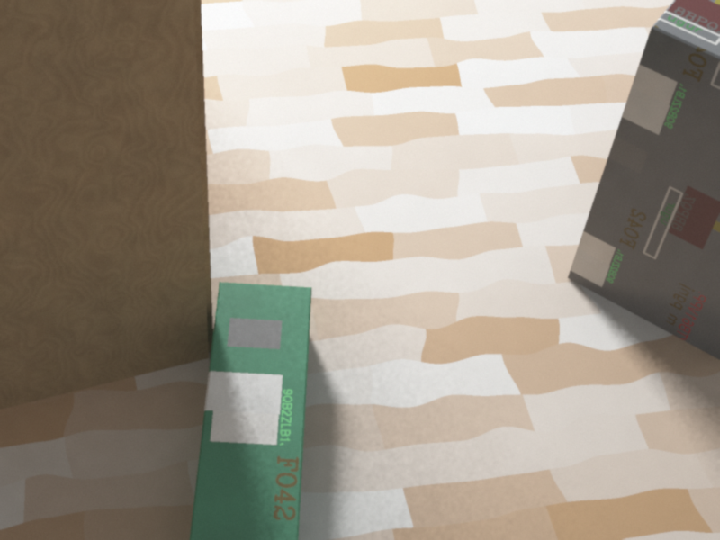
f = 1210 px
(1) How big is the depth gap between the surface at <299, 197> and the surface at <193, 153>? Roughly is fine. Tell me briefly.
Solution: Looks like 18cm.
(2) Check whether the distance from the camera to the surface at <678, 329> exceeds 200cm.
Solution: nope
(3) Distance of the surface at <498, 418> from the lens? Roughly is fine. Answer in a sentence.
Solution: Its depth is about 57cm.
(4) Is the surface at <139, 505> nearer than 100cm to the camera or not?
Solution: yep
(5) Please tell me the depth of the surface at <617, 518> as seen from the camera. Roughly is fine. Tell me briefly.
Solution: Approximately 54cm.
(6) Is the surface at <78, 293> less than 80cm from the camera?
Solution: yep
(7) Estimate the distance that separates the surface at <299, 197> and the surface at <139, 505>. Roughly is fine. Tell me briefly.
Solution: ~20cm
